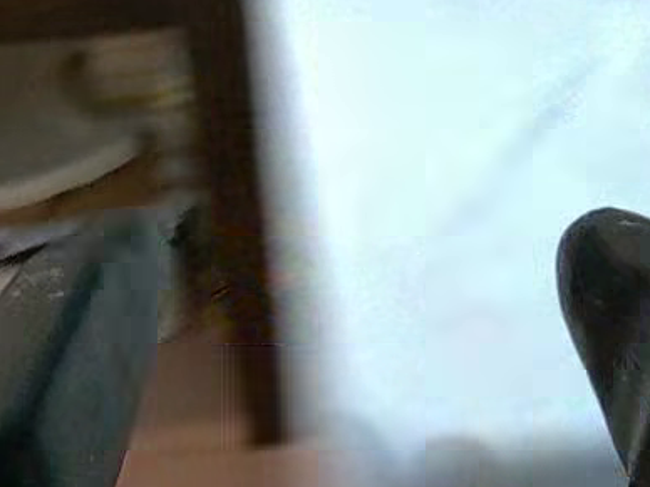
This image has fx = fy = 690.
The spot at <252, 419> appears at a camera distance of 897 mm.
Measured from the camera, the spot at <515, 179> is 192 mm away.
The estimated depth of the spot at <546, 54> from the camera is 250 mm.
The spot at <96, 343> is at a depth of 74 mm.
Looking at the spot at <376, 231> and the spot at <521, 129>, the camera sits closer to the spot at <376, 231>.
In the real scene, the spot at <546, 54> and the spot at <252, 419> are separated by 734 mm, point to point.
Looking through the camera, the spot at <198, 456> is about 922 mm away.
